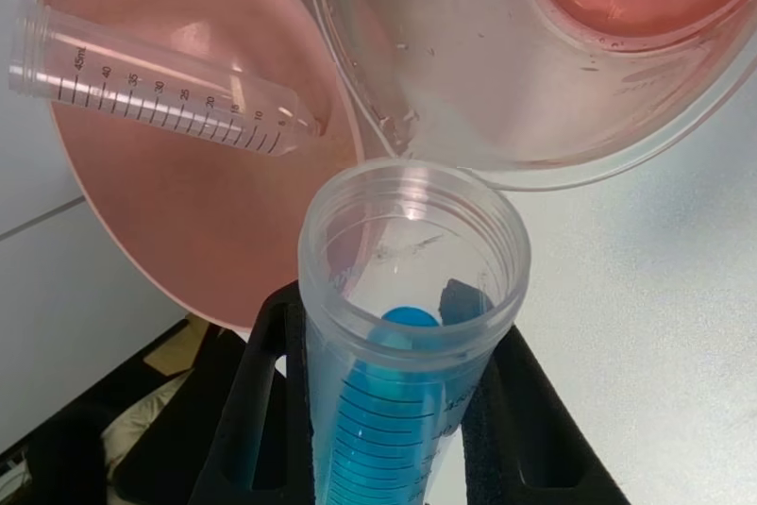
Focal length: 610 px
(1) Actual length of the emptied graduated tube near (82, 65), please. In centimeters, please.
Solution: approx. 10.9 cm
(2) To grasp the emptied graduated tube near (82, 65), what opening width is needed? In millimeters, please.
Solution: approx. 28 mm
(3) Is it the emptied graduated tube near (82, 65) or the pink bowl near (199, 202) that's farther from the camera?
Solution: the pink bowl
